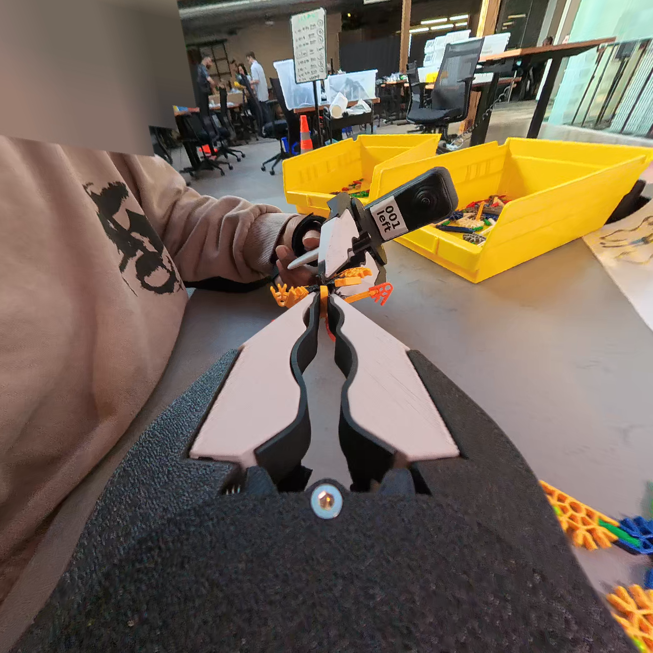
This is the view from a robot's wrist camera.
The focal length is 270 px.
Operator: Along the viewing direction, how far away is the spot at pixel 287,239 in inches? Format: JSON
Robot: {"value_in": 12.2}
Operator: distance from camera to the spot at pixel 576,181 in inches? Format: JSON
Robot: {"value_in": 11.7}
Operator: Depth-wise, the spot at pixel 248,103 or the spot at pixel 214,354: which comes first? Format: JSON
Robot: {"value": "spot at pixel 214,354"}
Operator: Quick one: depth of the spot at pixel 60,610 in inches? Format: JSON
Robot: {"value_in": 1.7}
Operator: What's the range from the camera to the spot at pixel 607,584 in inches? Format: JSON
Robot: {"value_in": 5.6}
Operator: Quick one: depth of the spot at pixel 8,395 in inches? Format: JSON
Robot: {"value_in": 6.8}
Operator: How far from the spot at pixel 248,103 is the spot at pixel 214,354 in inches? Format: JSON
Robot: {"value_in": 225.0}
